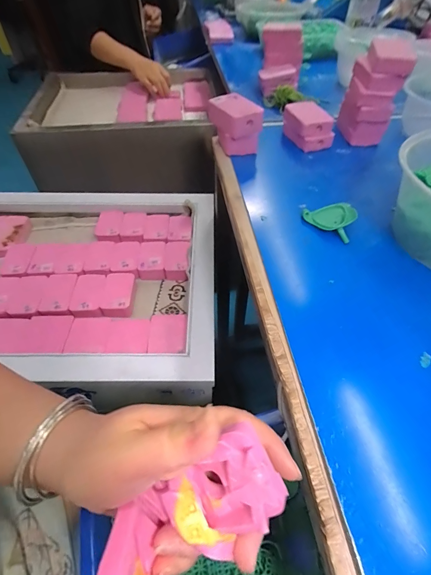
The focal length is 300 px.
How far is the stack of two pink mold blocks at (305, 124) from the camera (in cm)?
44.1
